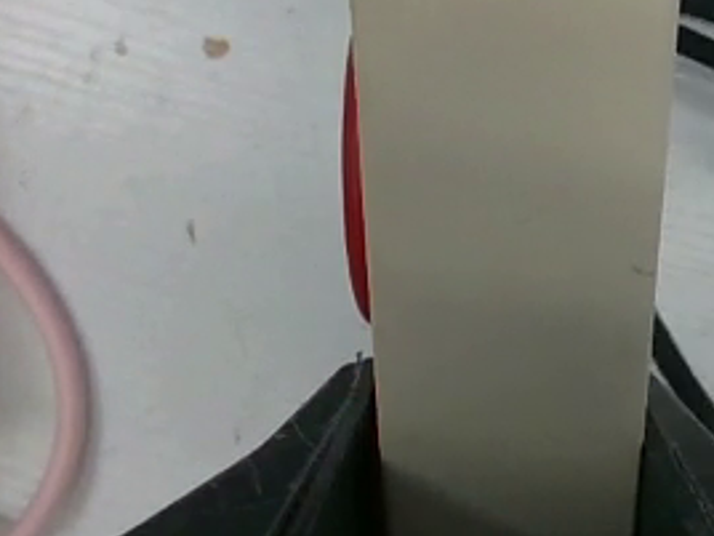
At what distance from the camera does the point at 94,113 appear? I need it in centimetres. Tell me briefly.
The distance between the lens and the point at 94,113 is 27.9 centimetres.
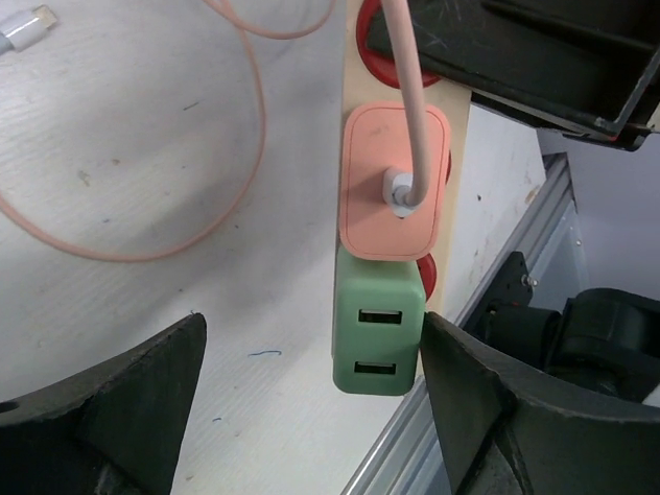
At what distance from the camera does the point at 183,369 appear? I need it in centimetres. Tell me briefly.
The distance between the lens and the point at 183,369 is 12.3 centimetres.
